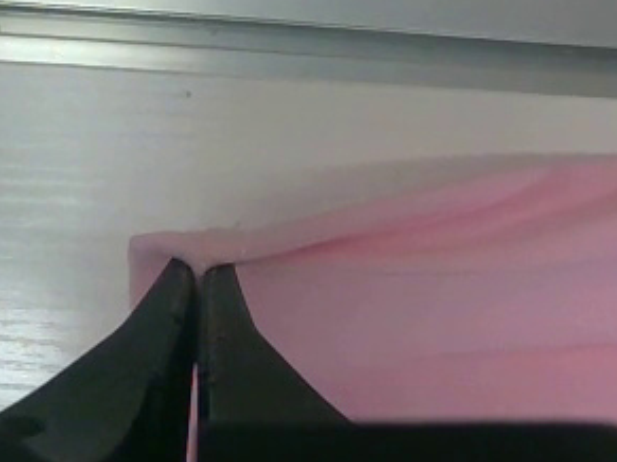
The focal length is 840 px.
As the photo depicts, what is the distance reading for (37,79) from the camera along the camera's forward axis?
0.720 ft

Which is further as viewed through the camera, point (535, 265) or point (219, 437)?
point (535, 265)

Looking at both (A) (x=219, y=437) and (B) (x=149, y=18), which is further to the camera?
(B) (x=149, y=18)

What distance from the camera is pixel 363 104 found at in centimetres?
23.6

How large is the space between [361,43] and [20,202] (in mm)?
109

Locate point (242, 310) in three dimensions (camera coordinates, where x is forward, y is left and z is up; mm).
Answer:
(115, 9, -11)

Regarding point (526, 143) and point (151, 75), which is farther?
point (526, 143)

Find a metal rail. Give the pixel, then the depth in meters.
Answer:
[297,5], 0.245 meters

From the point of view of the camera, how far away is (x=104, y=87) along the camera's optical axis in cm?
22.3

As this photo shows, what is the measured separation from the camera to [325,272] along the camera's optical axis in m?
0.234

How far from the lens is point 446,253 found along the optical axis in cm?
24.0

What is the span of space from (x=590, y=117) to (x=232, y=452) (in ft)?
0.772

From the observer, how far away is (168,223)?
22.5cm

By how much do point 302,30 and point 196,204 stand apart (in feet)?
0.203

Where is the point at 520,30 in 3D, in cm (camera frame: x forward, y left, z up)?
(25.9, -6.5, 6.2)

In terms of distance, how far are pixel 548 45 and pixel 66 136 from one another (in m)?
0.148

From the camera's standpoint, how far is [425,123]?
24.0cm

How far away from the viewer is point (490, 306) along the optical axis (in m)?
0.243
